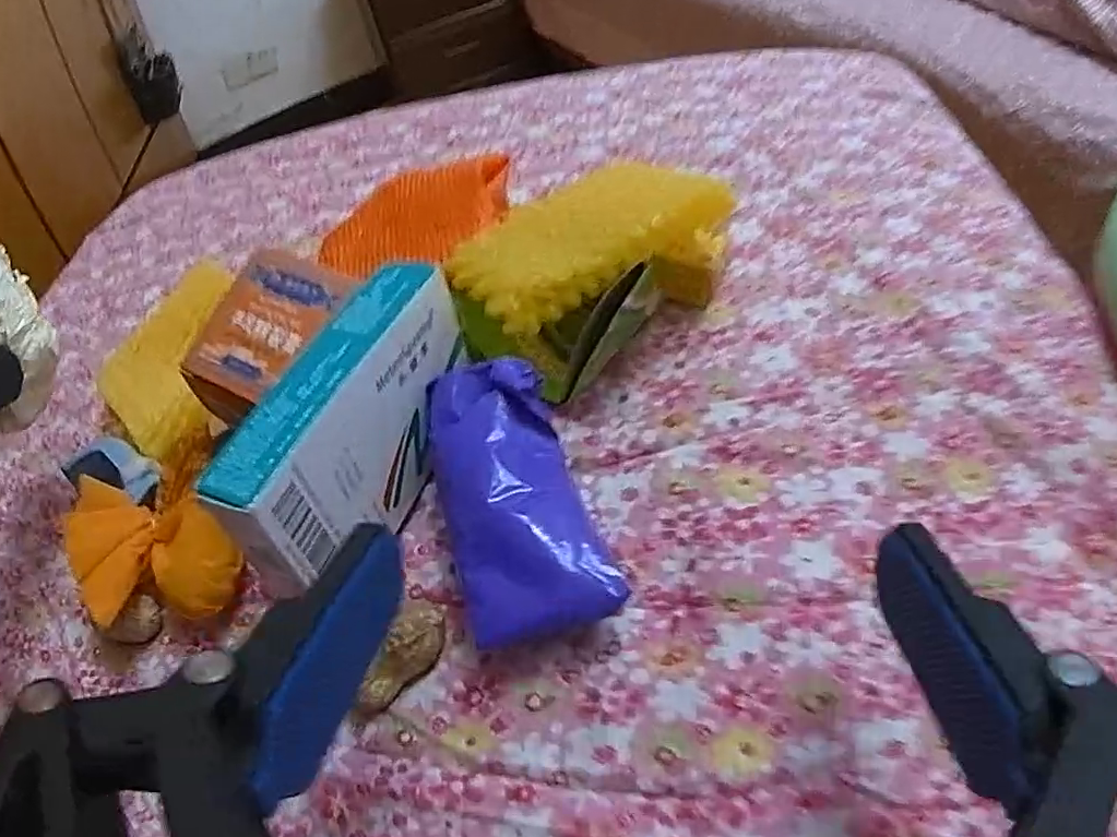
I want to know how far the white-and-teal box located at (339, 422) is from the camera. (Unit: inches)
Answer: 5.6
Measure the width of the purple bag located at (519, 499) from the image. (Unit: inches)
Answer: 1.3
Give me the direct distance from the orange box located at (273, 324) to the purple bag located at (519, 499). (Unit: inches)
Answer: 3.4
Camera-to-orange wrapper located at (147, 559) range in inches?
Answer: 6.0
